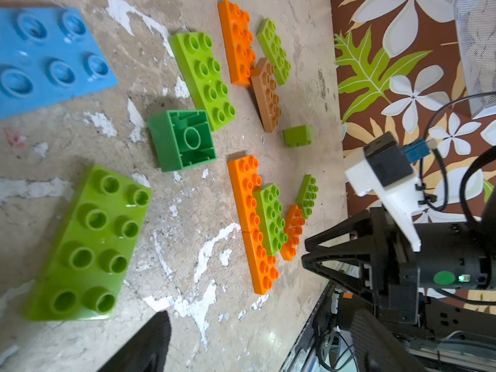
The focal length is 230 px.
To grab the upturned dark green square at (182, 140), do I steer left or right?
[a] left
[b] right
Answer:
[a]
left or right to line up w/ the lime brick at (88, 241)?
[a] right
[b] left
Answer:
[b]
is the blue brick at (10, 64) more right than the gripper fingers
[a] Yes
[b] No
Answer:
[b]
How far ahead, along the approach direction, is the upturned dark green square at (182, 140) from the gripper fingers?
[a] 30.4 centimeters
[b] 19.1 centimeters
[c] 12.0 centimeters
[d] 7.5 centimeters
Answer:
[d]
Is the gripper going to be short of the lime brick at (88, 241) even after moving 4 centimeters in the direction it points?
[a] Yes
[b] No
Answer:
[b]
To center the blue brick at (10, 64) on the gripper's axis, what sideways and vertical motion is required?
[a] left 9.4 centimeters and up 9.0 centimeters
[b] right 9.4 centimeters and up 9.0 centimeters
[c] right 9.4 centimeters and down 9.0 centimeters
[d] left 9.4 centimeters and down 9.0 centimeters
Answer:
[a]
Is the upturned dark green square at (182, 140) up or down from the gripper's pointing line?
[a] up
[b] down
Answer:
[a]
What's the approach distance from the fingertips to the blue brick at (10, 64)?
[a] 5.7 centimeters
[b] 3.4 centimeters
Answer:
[b]
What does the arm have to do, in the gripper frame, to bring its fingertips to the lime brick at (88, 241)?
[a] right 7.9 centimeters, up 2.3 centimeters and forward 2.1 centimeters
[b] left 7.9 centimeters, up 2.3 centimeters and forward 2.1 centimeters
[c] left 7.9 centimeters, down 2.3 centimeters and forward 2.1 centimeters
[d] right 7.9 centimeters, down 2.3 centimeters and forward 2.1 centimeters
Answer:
[b]
